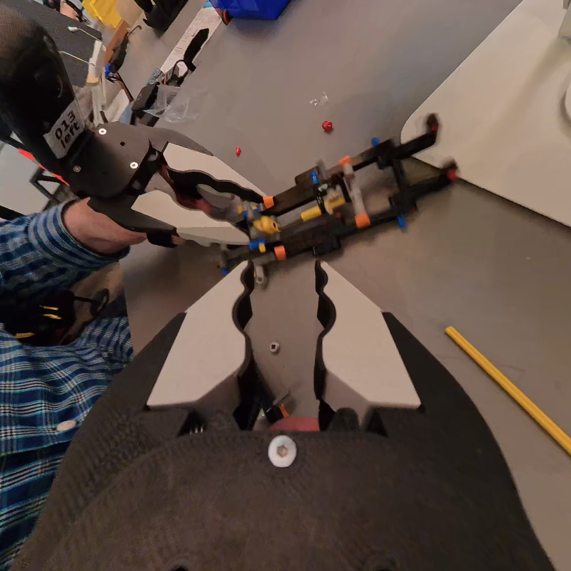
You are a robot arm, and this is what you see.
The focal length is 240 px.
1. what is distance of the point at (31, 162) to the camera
The point at (31, 162) sits about 321.3 centimetres away.
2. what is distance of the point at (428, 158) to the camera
The point at (428, 158) sits about 17.4 centimetres away.
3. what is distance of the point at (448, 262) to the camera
The point at (448, 262) sits about 15.0 centimetres away.
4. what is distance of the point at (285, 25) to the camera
The point at (285, 25) sits about 35.5 centimetres away.
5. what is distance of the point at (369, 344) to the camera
The point at (369, 344) sits about 7.9 centimetres away.
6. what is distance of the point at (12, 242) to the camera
The point at (12, 242) sits about 27.0 centimetres away.
